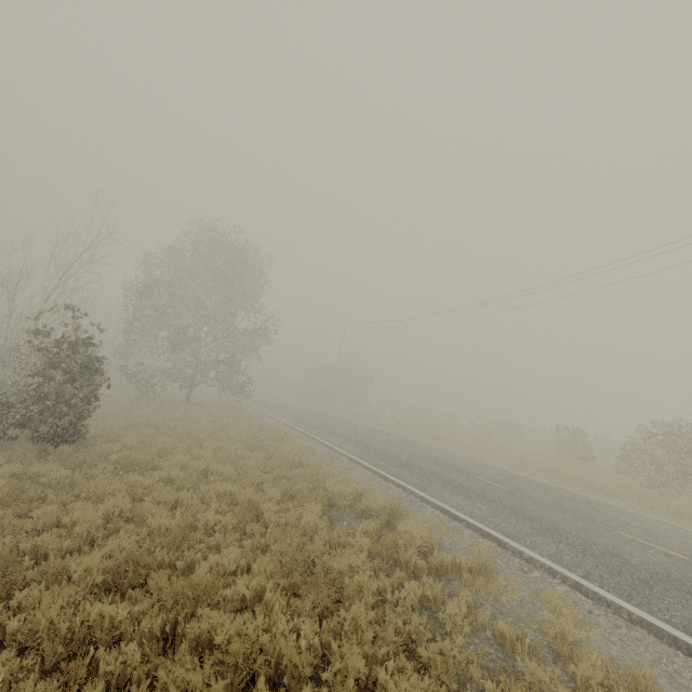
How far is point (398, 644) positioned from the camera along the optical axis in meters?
4.71

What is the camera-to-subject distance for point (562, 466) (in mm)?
16875

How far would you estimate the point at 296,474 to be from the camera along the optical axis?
38.8ft

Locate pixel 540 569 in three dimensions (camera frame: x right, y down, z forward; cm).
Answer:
(409, 470, 729)

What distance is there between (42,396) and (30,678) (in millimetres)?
10137

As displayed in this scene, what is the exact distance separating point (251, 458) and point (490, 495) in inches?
325

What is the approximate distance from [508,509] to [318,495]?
5.74 metres

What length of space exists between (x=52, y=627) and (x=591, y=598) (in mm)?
8394

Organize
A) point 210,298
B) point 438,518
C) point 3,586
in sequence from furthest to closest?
point 210,298
point 438,518
point 3,586

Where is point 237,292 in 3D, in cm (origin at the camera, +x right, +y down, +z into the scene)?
(-765, -377, 2436)

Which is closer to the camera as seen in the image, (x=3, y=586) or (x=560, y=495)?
(x=3, y=586)

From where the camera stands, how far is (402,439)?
2220cm

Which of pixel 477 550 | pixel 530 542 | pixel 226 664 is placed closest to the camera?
pixel 226 664

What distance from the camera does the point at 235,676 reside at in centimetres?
395

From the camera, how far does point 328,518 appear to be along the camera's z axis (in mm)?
9016

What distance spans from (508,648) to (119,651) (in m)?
5.12

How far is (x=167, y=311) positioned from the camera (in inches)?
896

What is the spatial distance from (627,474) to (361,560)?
18204mm

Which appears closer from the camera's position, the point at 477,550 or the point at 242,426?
the point at 477,550

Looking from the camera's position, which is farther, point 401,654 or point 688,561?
point 688,561
